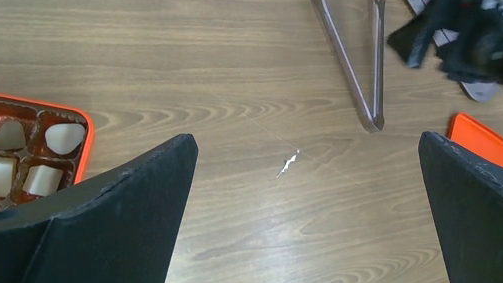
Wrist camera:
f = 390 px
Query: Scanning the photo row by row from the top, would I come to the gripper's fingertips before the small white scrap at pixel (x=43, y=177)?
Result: yes
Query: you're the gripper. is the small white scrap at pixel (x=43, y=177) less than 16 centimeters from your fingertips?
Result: no
